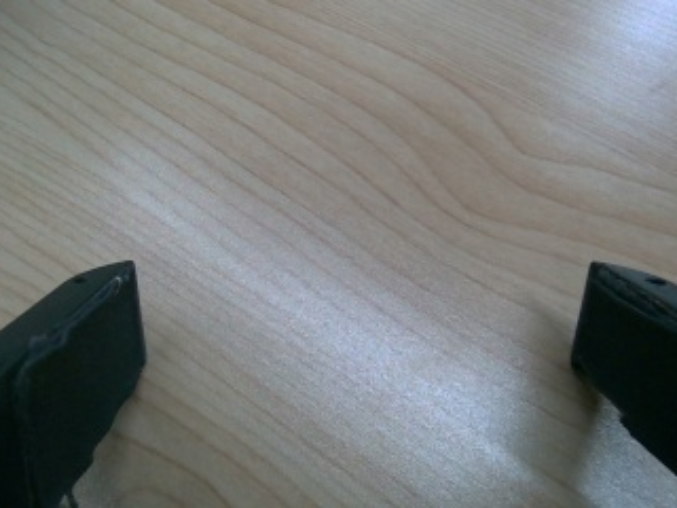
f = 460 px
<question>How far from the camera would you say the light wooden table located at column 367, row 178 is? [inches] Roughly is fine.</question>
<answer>Looks like 5 inches.</answer>
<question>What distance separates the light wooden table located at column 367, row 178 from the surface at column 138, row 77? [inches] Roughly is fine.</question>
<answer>Just about 3 inches.</answer>
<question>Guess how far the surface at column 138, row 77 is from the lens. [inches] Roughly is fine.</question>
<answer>Roughly 5 inches.</answer>
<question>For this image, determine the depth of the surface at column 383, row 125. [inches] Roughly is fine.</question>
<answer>The camera is 5 inches from the surface at column 383, row 125.</answer>
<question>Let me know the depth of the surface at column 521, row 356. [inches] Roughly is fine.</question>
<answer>The depth is 4 inches.</answer>
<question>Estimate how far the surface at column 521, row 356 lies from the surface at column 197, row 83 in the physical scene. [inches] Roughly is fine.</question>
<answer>Just about 4 inches.</answer>
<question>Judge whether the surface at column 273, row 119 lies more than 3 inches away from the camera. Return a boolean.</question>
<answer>True</answer>
